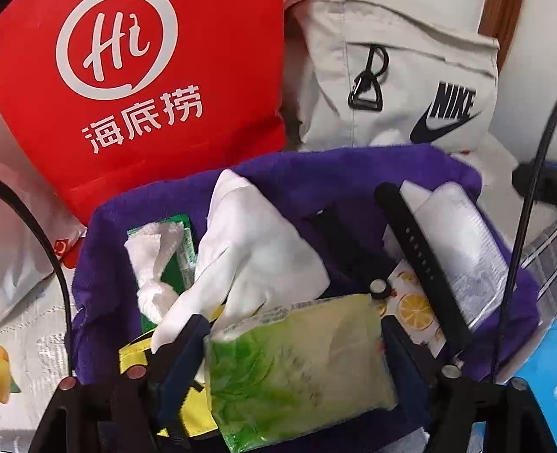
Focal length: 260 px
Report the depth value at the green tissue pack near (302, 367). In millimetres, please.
86
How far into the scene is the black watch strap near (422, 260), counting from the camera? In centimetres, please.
16.3
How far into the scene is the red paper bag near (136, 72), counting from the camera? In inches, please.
5.3
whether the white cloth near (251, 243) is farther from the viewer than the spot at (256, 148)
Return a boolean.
False
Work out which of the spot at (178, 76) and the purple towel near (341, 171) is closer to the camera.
spot at (178, 76)
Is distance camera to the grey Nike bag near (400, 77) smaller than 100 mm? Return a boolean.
False
